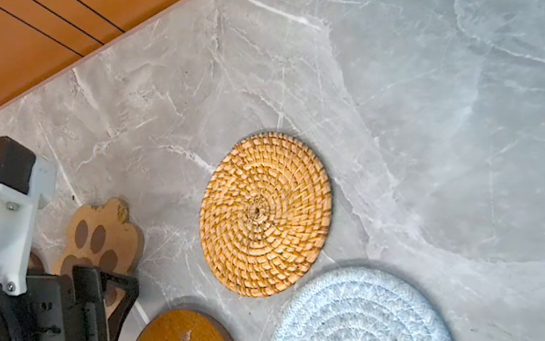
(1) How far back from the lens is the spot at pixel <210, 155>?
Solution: 0.36 m or so.
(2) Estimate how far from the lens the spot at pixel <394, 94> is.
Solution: About 0.29 m from the camera.
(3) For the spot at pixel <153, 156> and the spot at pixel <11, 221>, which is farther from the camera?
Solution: I think the spot at pixel <153, 156>.
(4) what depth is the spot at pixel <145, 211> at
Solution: Looks like 0.38 m.
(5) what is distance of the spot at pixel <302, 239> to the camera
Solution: It's roughly 0.29 m from the lens.
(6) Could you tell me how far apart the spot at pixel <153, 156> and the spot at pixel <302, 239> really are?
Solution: ~0.17 m
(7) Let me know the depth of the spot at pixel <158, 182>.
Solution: Its depth is about 0.39 m.
